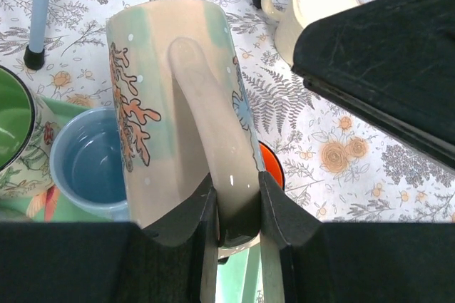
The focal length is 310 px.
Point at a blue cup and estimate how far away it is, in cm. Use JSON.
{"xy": [86, 167], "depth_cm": 33.1}
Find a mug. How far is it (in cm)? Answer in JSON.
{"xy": [0, 126], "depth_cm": 32.1}
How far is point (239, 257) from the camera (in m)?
0.354
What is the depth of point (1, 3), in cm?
36.4
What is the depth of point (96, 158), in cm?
33.6
